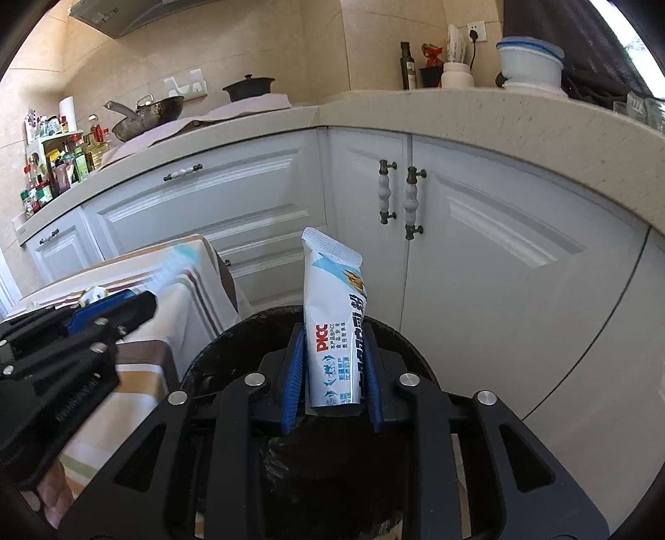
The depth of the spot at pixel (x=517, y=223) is 21.5 centimeters.
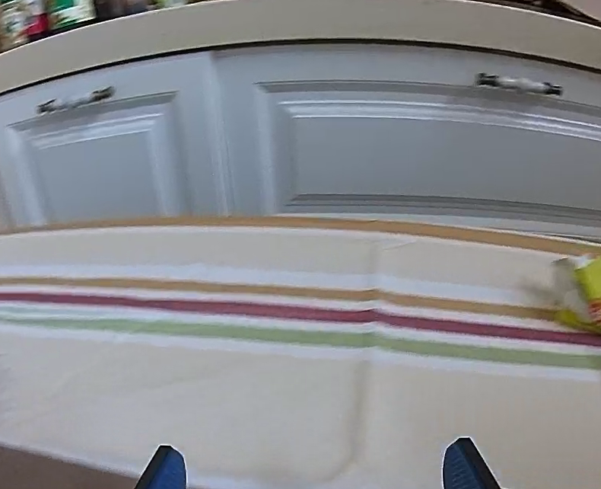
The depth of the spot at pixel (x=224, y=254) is 32.1 centimeters.
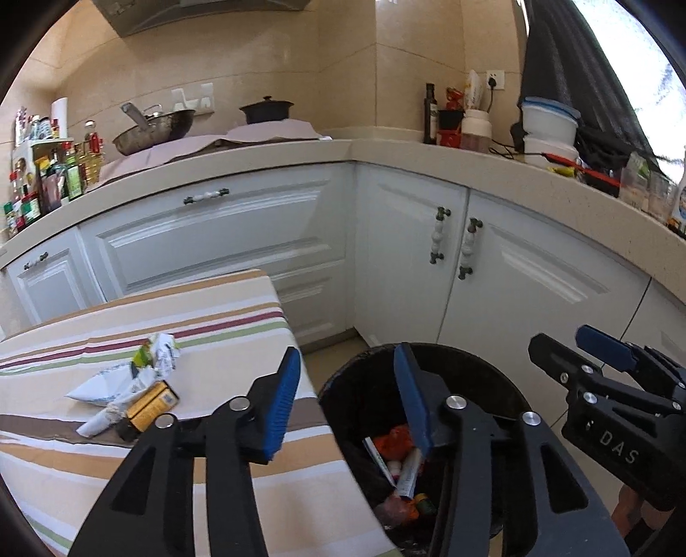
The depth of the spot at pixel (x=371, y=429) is 37.3 centimeters.
